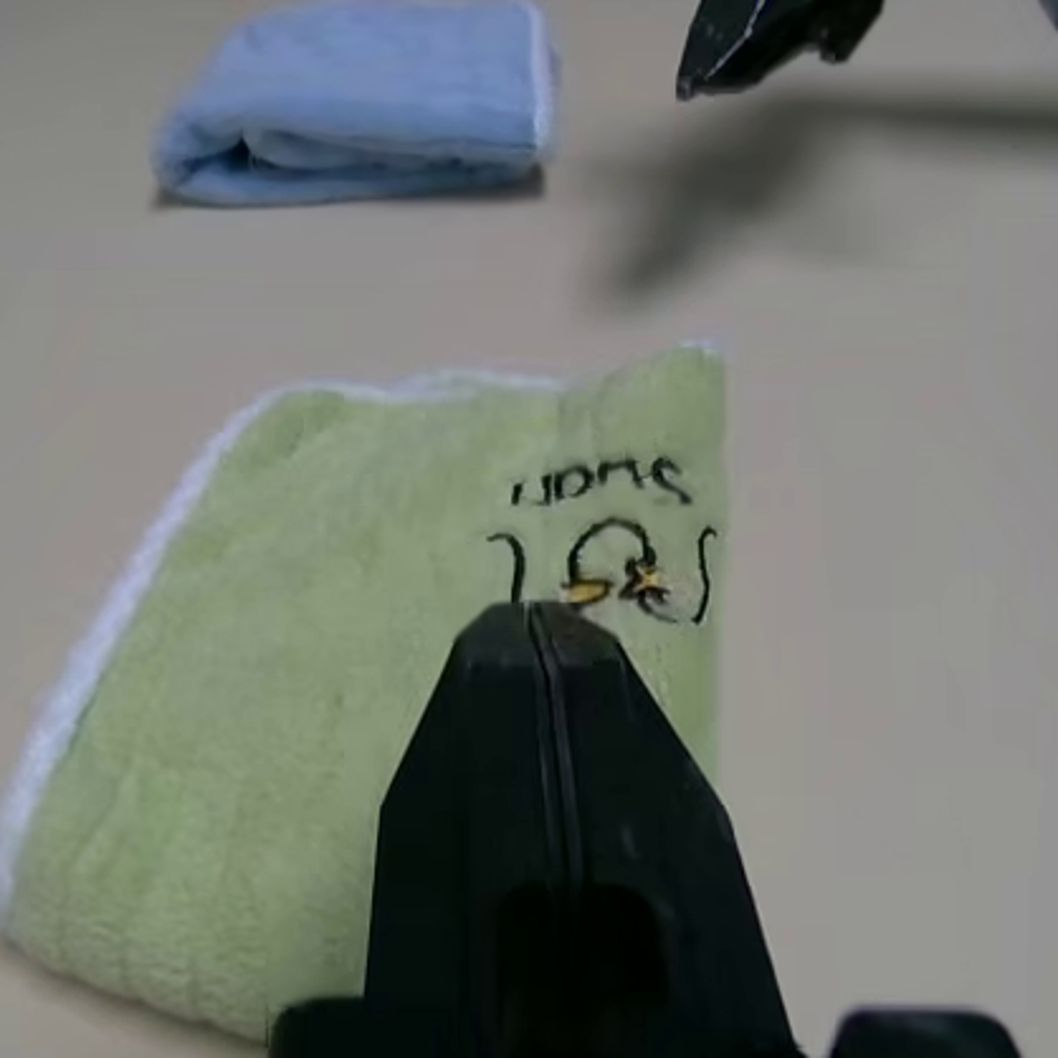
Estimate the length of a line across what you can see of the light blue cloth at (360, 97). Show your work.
Real size ≈ 16.8 cm
Edges: (174, 112), (552, 83)
Size in the image = √((552 - 174)² + (112 - 83)²) = 379 px
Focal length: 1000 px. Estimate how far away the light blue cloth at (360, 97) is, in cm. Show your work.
Depth = focal length · real size / size in the image = 1000 · 16.8 / 379 = 44.3 cm
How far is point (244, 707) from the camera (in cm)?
23.0
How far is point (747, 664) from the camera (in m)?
0.241
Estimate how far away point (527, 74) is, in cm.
42.8
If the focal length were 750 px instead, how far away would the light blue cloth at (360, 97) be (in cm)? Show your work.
Depth = focal length · real size / size in the image = 750 · 16.8 / 379 = 33.2 cm
